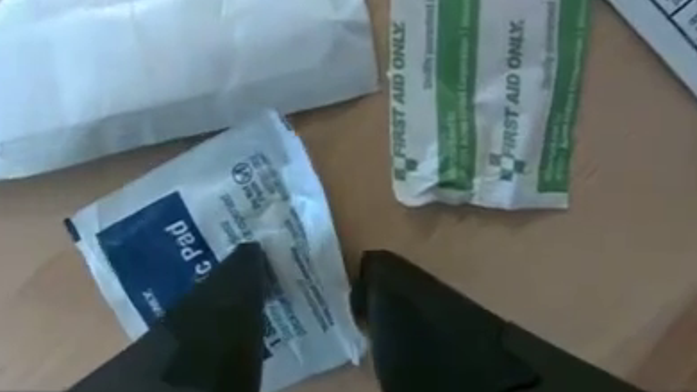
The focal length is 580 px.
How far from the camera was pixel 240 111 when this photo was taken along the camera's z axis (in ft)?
0.333

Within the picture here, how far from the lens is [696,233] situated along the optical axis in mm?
112

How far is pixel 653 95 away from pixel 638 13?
0.014 meters

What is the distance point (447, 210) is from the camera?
0.355 ft

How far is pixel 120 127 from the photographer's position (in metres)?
0.100

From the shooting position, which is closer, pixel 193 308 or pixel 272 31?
pixel 193 308

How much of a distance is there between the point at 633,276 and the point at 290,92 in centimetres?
7.0

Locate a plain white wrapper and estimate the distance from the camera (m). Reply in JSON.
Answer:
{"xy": [133, 43], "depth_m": 0.098}

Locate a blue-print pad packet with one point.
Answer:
[213, 247]

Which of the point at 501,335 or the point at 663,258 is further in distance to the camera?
the point at 663,258

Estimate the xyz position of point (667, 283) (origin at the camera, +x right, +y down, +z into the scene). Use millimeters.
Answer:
(57, 16, 113)

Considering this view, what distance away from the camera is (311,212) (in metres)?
0.105

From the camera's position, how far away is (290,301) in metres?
0.108

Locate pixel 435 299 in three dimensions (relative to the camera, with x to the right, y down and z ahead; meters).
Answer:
(0.012, 0.015, 0.085)

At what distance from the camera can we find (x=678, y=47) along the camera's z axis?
106mm

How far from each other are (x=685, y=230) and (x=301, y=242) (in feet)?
0.225

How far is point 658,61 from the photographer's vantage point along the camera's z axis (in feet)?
0.348

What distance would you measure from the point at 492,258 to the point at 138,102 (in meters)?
0.070
